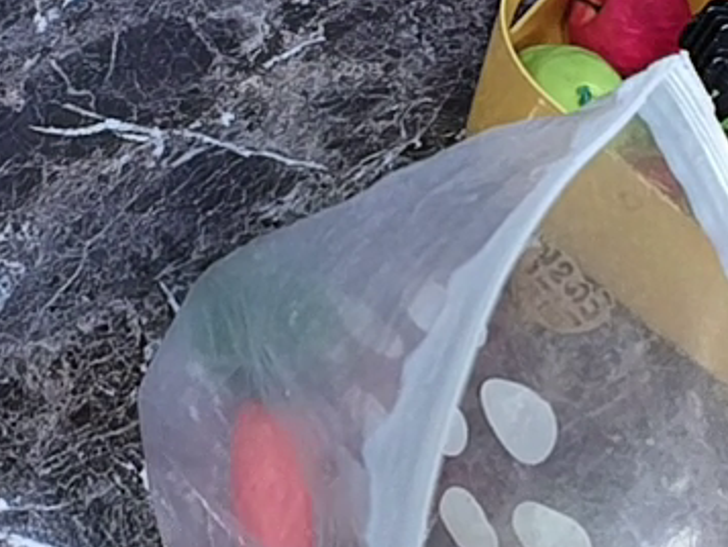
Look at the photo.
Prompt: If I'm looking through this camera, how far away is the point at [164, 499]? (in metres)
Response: 0.301 m

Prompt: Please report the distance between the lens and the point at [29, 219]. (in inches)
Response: 13.6 in

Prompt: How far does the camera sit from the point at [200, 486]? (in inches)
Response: 11.1 in

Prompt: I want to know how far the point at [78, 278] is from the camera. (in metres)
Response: 0.341 m

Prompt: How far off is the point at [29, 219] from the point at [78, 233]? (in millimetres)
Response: 30 mm

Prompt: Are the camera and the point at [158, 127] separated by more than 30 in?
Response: no

